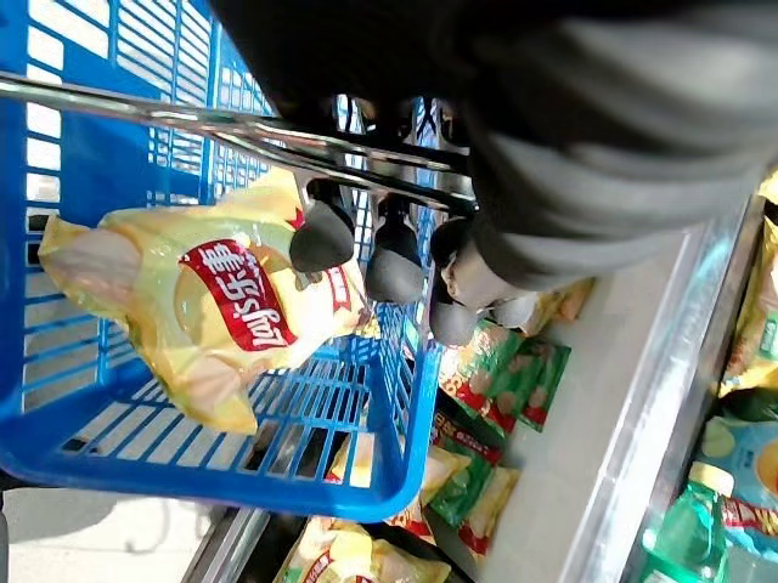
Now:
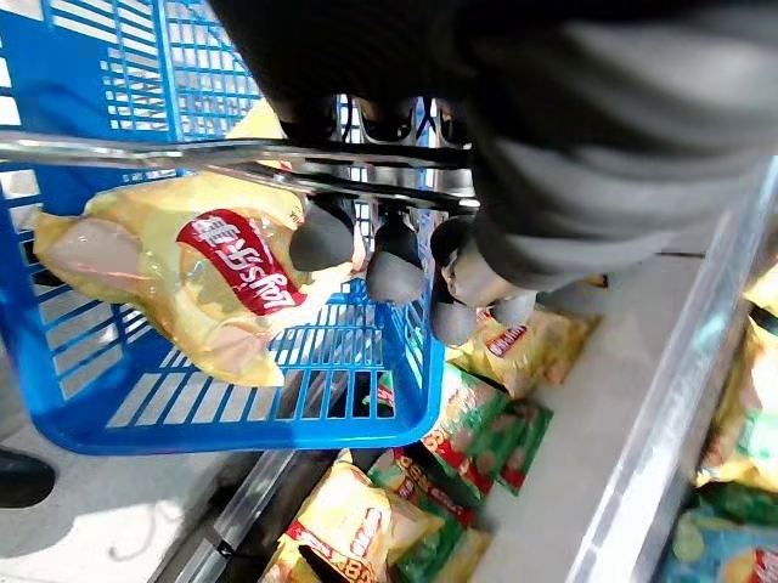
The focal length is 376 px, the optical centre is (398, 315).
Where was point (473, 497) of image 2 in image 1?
[498, 436]
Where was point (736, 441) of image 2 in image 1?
[758, 346]
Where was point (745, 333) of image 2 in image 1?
[762, 234]
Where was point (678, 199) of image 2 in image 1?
on the gripper
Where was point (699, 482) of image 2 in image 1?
[722, 393]
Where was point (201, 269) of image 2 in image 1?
moved
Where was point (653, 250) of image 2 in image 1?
on the gripper
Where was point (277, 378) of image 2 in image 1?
moved
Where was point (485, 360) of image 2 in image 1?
hidden
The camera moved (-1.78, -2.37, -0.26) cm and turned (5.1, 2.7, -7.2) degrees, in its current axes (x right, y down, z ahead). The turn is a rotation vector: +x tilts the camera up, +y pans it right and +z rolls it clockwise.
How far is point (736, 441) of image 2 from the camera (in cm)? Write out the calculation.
In image 1: (758, 346)
Lens distortion: small
Without the rotation = (758, 346) rotated by (-5.1, -2.7, 7.2) degrees = (722, 421)
Shift in y = 421 - 441 = -20 px
Pixels from centre = 421 - 315 = 106 px
Depth = (focal length × move down - pixels from centre × move ahead) / shift = (376 × (-2.37) - 106 × (-0.26)) / (-20) = (-891.12 - (-27.56)) / (-20) = -863.56 / (-20) = 43.2 cm
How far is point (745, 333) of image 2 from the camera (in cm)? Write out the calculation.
In image 1: (762, 234)
Lens distortion: small
Without the rotation = (762, 234) rotated by (-5.1, -2.7, 7.2) degrees = (731, 314)
Shift in y = 314 - 333 = -19 px
Pixels from centre = 314 - 315 = -1 px
Depth = (focal length × move down - pixels from centre × move ahead) / shift = (376 × (-2.37) - (-1) × (-0.26)) / (-19) = (-891.12 - 0.26) / (-19) = -891.38 / (-19) = 46.9 cm
